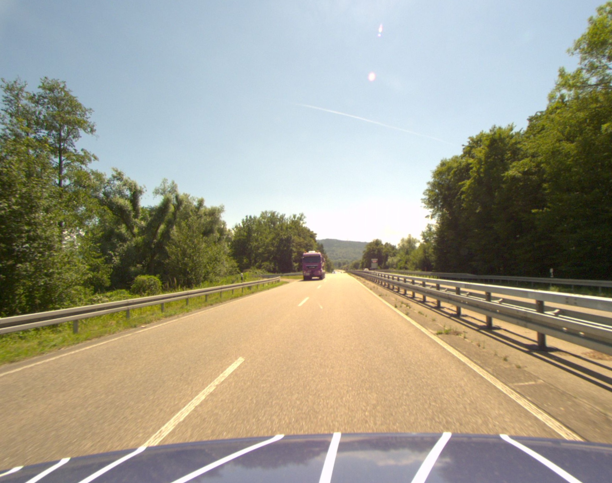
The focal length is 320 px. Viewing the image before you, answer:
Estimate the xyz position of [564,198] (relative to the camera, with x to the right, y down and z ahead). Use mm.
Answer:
(16682, -2736, 19637)

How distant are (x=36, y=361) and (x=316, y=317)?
6.96 metres

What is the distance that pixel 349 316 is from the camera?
1061 cm

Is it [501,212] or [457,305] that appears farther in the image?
[501,212]

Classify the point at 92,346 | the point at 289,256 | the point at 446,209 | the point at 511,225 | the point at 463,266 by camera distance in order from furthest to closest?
the point at 289,256 → the point at 446,209 → the point at 463,266 → the point at 511,225 → the point at 92,346

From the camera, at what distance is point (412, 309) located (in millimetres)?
11560

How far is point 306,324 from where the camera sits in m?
9.49

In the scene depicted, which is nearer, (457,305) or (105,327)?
(457,305)

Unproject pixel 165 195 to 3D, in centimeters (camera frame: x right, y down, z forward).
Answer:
(-1961, -617, 4913)

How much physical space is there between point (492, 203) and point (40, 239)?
31.4 metres

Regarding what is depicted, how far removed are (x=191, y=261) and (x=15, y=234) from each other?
1893 cm

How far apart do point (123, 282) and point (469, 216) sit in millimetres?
45483

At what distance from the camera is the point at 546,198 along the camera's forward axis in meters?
23.3

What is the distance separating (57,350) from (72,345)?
1.42ft

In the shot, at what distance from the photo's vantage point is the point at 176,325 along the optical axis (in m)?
10.5

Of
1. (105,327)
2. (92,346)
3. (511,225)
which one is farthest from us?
(511,225)

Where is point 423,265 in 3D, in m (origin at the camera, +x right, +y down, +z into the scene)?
(25.18, 5.14, 66.85)

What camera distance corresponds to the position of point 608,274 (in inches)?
724

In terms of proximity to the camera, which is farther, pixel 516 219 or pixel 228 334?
pixel 516 219

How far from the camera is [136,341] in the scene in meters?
8.28

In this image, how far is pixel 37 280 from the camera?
10.7 metres

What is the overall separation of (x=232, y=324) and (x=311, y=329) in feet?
9.27

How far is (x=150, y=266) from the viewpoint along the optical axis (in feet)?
172
